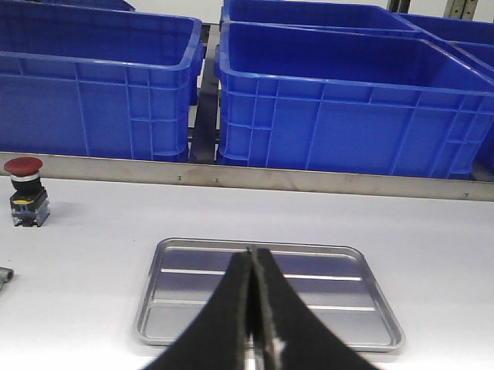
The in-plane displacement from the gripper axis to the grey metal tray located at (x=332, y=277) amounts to 9.0 centimeters right and 17.8 centimeters down.
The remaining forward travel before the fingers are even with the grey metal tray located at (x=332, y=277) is 25.3 centimeters.
